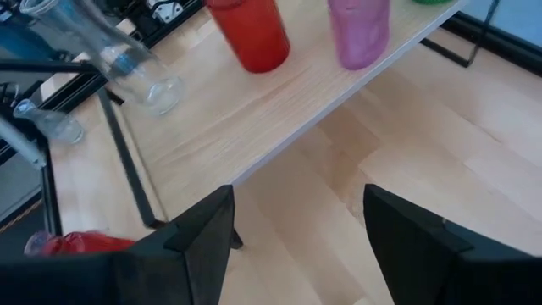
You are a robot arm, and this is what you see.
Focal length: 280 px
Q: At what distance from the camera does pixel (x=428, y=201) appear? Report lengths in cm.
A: roughly 32.4 cm
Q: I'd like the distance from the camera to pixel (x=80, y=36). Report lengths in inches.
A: roughly 9.1 in
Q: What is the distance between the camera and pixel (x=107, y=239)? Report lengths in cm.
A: roughly 36.3 cm
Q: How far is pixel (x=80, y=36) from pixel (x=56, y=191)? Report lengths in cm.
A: roughly 46.8 cm
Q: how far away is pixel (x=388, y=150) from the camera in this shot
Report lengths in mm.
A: roughly 366 mm
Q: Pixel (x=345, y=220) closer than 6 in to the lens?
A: no
